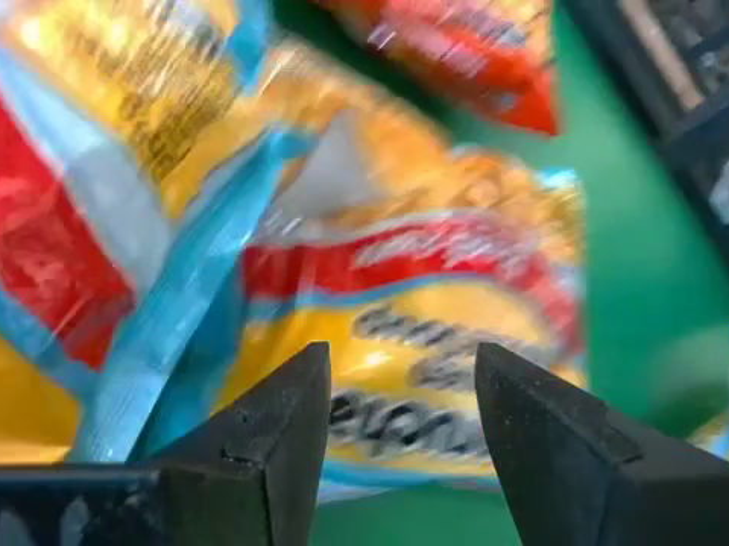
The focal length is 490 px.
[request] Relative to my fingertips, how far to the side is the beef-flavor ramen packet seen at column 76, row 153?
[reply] left 5.3 cm
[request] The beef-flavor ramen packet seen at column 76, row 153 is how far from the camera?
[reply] 7.4 cm
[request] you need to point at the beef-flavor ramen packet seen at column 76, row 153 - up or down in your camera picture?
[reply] up
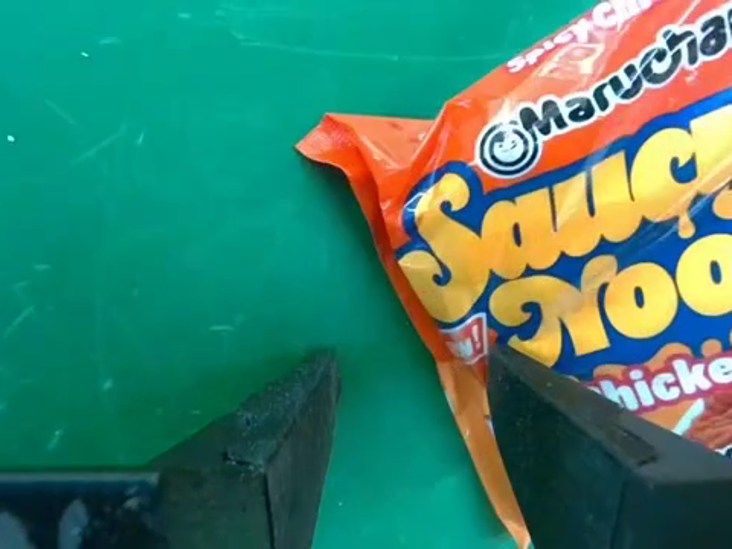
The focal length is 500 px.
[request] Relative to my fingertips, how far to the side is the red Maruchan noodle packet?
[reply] right 3.4 cm
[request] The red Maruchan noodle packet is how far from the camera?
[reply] 8.9 cm
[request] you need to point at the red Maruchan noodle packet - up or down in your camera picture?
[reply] up
